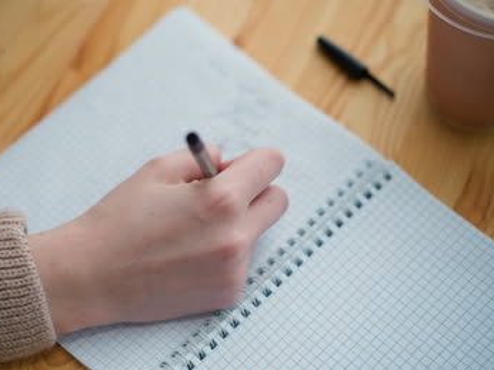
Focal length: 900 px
Would you mind estimating how wide the black pen at (202, 155) is (centimeters)? 0.7
